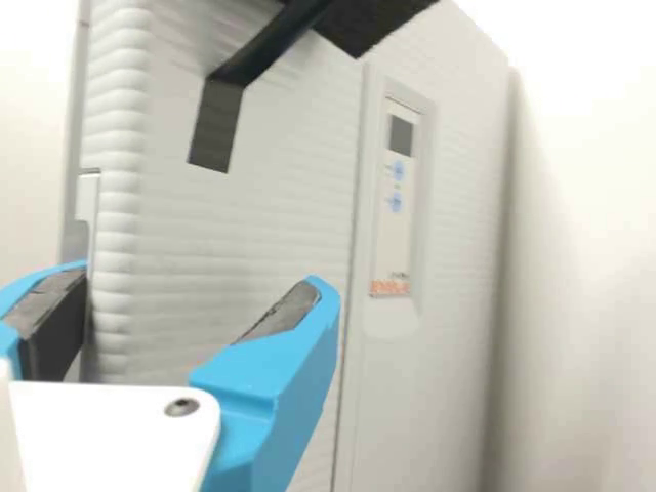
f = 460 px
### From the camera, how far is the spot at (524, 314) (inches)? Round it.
Estimated at 12 in.

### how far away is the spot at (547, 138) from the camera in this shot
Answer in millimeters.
Maybe 307 mm.

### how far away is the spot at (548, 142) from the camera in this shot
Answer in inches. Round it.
Maybe 12 in.

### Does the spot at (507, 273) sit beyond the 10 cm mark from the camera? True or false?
true

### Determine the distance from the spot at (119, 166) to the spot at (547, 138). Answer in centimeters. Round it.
Best guess: 28 cm.

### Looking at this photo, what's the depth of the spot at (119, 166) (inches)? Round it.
It's about 4 in away.

